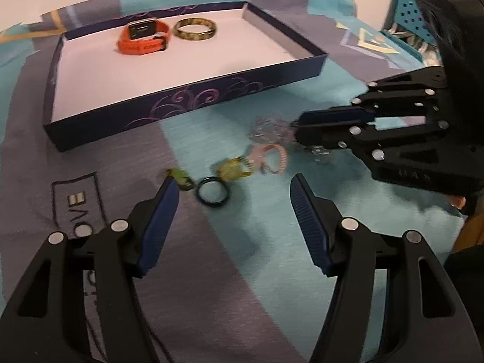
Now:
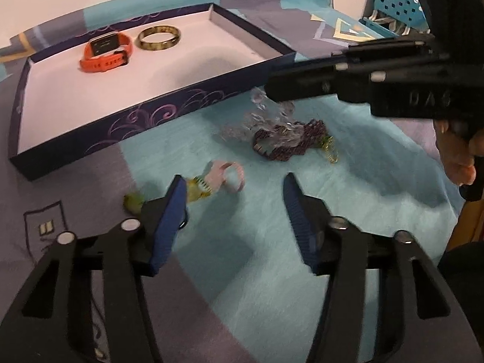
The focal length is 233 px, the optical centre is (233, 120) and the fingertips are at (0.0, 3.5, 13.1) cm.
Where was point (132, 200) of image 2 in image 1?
[176, 174]
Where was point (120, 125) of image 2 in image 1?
[165, 104]
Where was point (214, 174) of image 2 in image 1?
[254, 156]
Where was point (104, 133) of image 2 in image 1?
[146, 110]
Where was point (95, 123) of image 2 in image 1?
[132, 101]
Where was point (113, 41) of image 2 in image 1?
[150, 28]
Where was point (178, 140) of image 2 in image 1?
[220, 123]
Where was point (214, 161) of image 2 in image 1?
[254, 145]
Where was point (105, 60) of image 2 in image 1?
[144, 43]
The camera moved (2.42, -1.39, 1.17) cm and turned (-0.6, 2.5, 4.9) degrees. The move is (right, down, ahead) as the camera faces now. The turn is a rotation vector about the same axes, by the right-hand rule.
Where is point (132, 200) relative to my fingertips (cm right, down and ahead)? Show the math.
Same point in image 1: (176, 174)
Lens distortion: too large to triangulate
Depth ≈ 13.6 cm
Right of the camera ≈ -6.6 cm
Down from the camera ≈ 5.3 cm
From the fingertips = (right, down, depth) − fingertips = (-6.6, 5.3, 13.6) − (0.0, 3.5, 13.1) = (-6.6, 1.8, 0.5) cm
Would closing now pinch that exact spot? no
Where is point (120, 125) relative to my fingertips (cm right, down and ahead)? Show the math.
Same point in image 1: (165, 104)
Lens distortion: too large to triangulate
Depth ≈ 16.7 cm
Right of the camera ≈ -8.8 cm
Down from the camera ≈ 0.4 cm
From the fingertips = (right, down, depth) − fingertips = (-8.8, 0.4, 16.7) − (0.0, 3.5, 13.1) = (-8.8, -3.1, 3.6) cm
Would closing now pinch that exact spot? no
